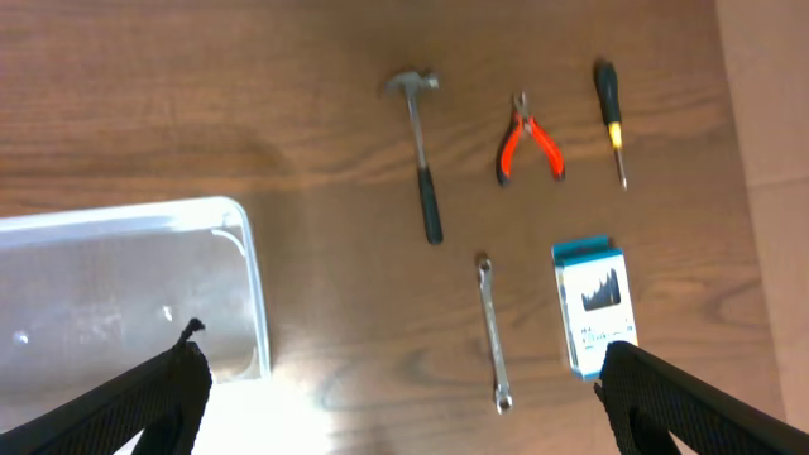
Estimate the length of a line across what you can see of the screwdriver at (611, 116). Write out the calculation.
Actual size ≈ 15.3 cm
Edge pixels: (602, 60), (624, 189)
Size in pixels = √((624 − 602)² + (189 − 60)²) = 131 px
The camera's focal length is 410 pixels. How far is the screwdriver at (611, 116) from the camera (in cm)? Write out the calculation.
Depth = focal length × actual size ÷ size in pixels = 410 × 15.3 ÷ 131 = 47.9 cm
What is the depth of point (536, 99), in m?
0.474
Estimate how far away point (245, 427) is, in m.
0.395
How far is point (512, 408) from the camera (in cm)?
44.8
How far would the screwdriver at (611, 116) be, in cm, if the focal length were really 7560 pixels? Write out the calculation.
Depth = focal length × actual size ÷ size in pixels = 7560 × 15.3 ÷ 131 = 883.0 cm
